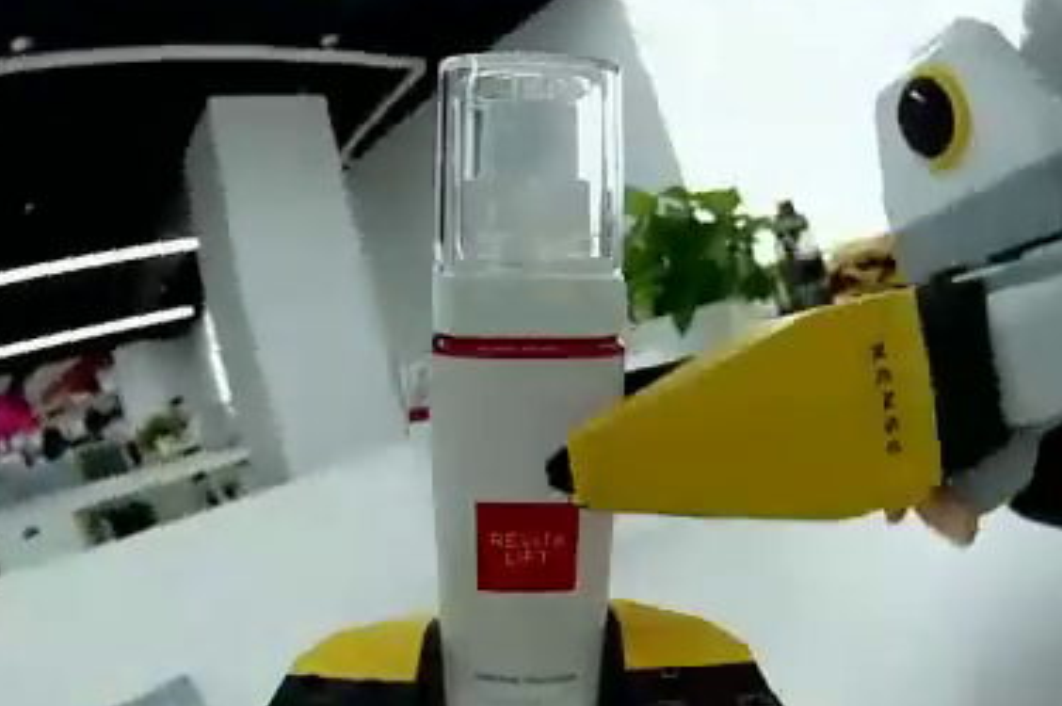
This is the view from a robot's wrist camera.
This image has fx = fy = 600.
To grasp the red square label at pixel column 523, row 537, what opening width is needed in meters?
Approximately 0.015 m
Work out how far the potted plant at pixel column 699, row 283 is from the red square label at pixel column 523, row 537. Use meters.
Approximately 0.916 m
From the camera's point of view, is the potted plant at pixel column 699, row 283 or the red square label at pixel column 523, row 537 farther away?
The potted plant
